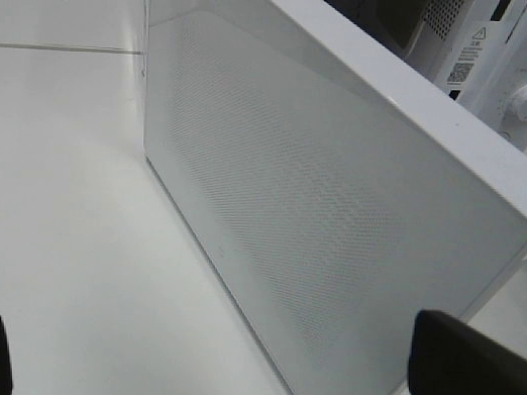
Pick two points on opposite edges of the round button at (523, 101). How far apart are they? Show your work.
Real size: about 3.7 cm
Edge pixels: (523, 86), (523, 120)
Size in the image = 120 - 86 = 34 px
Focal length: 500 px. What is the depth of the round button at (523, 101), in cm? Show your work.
Distance from the camera = focal length * real size / size in the image = 500 * 3.7 / 34 = 54.4 cm
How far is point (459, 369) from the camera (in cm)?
10.1
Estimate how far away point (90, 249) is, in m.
0.448
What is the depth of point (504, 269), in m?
0.188
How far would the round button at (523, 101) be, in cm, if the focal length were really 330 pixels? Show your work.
Distance from the camera = focal length * real size / size in the image = 330 * 3.7 / 34 = 35.9 cm
